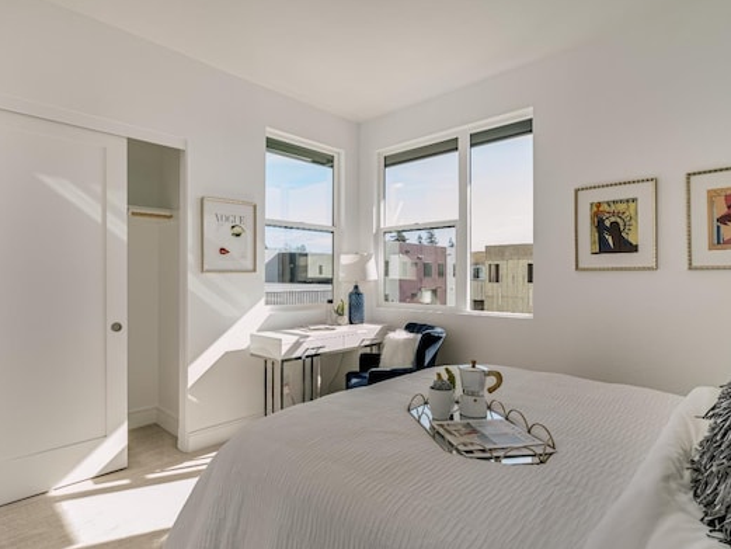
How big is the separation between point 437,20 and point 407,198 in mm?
1724

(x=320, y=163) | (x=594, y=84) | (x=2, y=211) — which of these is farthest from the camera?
(x=320, y=163)

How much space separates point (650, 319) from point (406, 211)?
2.24m

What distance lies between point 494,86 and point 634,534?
3.39m

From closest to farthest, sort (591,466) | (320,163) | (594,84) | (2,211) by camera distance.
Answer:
(591,466) → (2,211) → (594,84) → (320,163)

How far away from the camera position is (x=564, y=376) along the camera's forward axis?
7.20ft

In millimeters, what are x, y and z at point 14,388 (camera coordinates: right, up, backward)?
(-2055, -666, -2369)

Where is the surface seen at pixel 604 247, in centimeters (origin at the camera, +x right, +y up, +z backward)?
(161, 18, -287)

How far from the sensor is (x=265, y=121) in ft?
11.9

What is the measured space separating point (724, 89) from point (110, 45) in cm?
379

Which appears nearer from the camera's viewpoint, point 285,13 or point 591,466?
point 591,466

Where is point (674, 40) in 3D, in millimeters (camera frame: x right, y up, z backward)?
(1882, 1430, -2599)

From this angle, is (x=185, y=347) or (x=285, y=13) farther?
(x=185, y=347)

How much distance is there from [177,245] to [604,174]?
3.25 m

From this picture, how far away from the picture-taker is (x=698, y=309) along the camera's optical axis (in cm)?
252

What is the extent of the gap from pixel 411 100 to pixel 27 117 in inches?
115

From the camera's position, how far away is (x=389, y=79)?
11.3 feet

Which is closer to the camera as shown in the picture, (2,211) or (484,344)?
(2,211)

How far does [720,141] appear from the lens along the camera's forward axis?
8.07 feet

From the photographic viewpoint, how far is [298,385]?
3.84 meters

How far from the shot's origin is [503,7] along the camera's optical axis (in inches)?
100

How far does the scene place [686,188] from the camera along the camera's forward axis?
8.39ft

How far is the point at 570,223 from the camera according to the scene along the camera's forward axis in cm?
303
